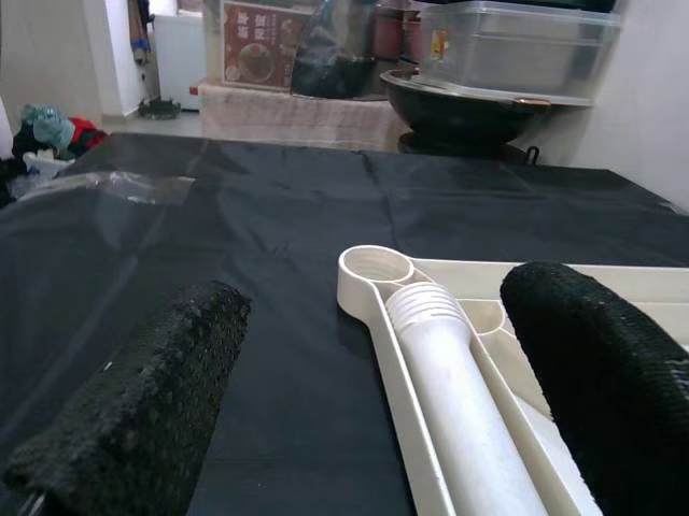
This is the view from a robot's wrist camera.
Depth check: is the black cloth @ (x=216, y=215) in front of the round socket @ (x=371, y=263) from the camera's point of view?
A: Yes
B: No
B
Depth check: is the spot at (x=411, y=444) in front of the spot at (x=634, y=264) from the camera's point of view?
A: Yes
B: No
A
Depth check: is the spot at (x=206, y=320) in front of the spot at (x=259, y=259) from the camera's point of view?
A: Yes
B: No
A
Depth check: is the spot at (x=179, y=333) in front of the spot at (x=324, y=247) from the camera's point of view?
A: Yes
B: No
A
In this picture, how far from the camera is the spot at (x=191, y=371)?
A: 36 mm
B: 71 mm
B
